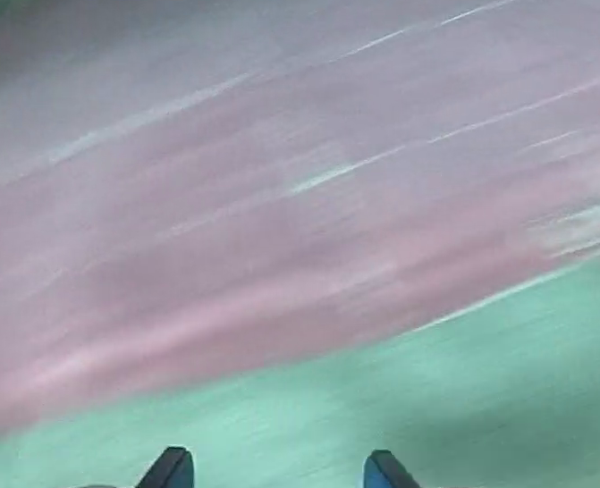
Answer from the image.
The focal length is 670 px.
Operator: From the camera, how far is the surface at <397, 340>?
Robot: About 27.2 centimeters.
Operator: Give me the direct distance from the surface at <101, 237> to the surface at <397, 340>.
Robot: About 20.9 centimeters, straight-line.
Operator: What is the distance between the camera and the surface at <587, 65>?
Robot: Somewhere near 42.0 centimeters.
